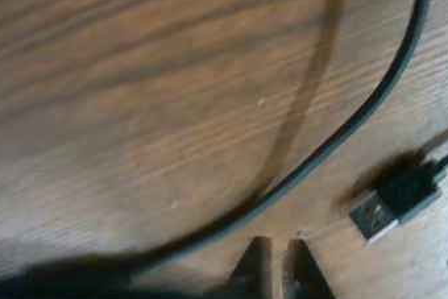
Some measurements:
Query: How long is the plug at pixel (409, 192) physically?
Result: roughly 3.4 cm
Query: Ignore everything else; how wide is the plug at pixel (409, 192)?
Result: roughly 1.4 cm
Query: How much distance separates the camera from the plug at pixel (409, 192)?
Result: roughly 14.1 cm
